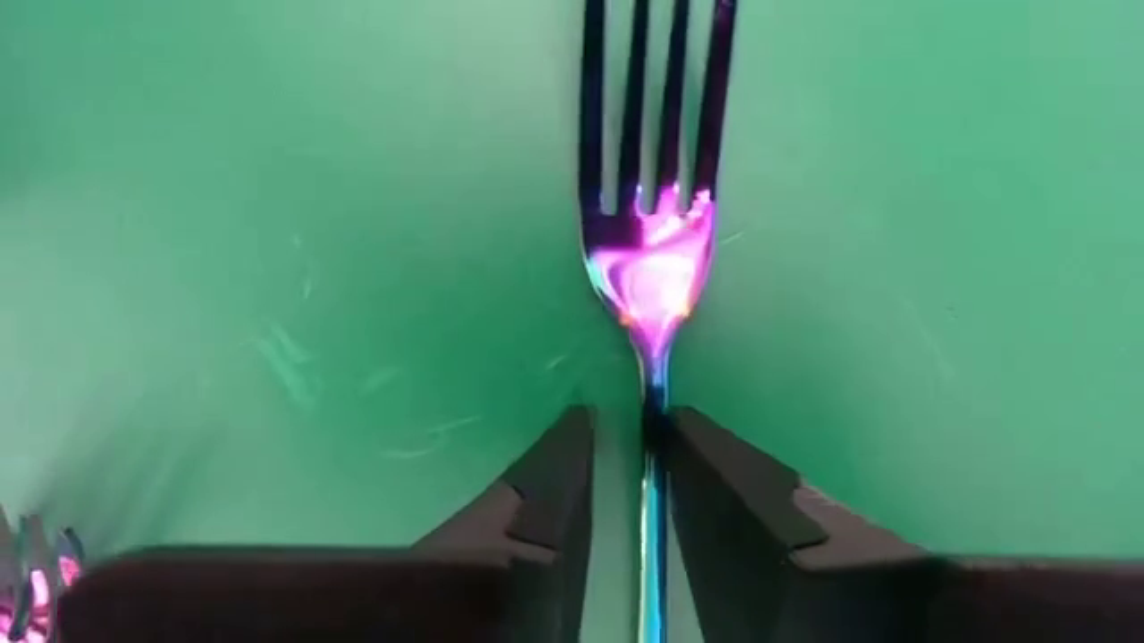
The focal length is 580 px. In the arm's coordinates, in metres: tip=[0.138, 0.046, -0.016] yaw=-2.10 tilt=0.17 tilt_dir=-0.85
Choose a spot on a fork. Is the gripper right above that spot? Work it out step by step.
Fork: pixel (649, 247)
Where the gripper would land: (631, 422)
Error right in the picture ~ 0.001 m
Error up in the picture ~ 0.033 m
Picture right, in the arm's axes = (cos(yaw), sin(yaw)) = (cos(-2.10), sin(-2.10)) = (-0.505, -0.863)
Picture up, in the arm's axes = (-sin(yaw), cos(yaw)) = (0.863, -0.505)
Move = error right * picture right + error up * picture up = 0.001 * (-0.505, -0.863) + 0.033 * (0.863, -0.505) = (0.028, -0.018) m
Goal = tip + move = (0.138, 0.046) + (0.028, -0.018) = (0.166, 0.028) m
Length of the move = sqrt(0.028**2 + (-0.018)**2) = 0.033 m
Lined up (within 0.02 m)? 0.033 >= 0.02, so no
